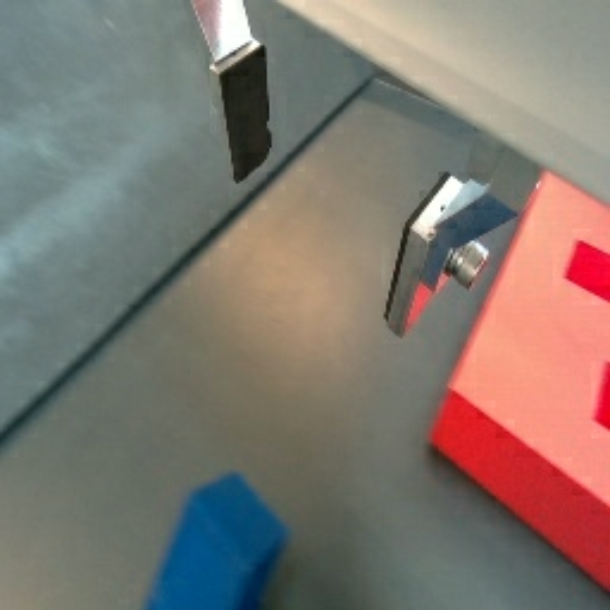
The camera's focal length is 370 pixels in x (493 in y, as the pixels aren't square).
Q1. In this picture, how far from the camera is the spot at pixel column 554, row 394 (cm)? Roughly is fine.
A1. Approx. 19 centimetres

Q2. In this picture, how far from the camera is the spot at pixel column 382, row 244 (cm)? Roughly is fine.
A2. Approx. 32 centimetres

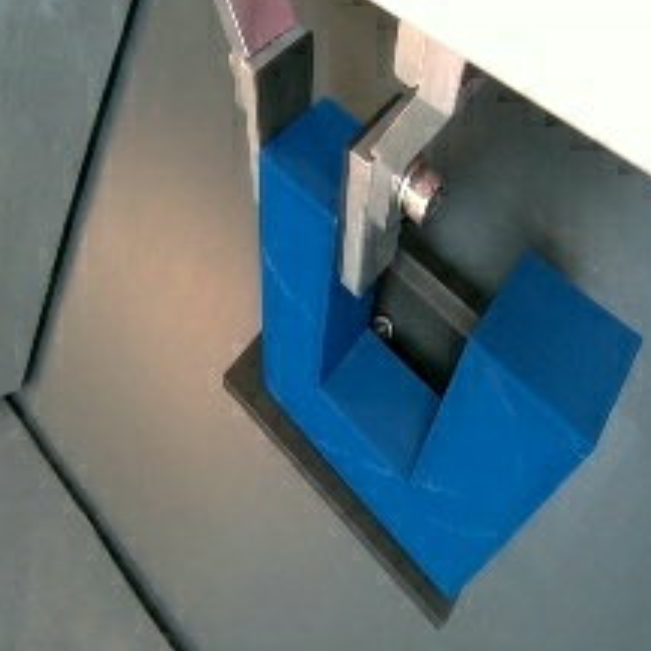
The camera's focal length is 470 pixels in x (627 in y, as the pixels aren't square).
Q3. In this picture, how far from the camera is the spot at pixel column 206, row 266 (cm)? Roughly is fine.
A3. Approx. 26 centimetres

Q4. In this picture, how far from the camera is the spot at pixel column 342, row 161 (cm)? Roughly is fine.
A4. Approx. 14 centimetres

